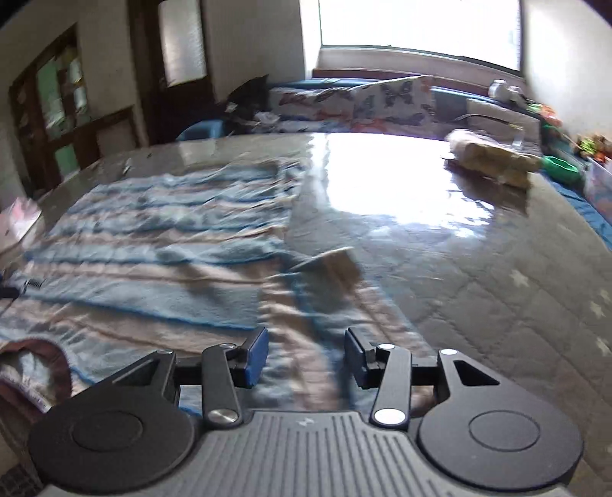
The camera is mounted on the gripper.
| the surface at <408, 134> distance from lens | 161.5 centimetres. |
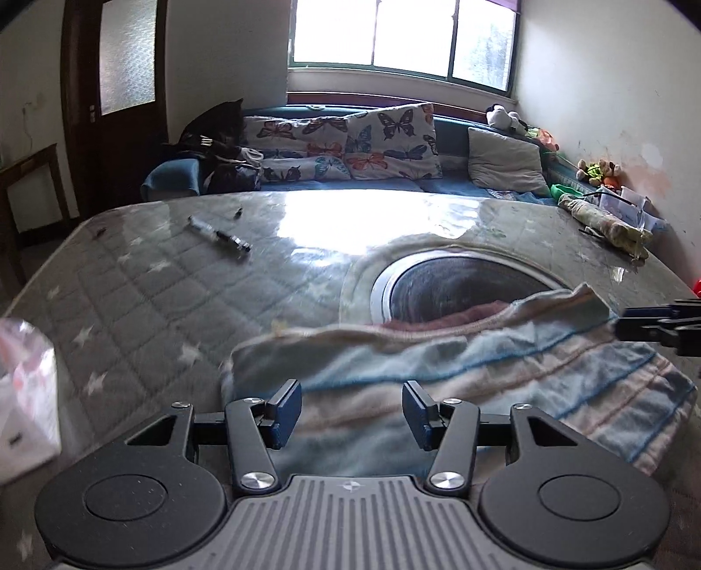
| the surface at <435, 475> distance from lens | 6.3 centimetres. |
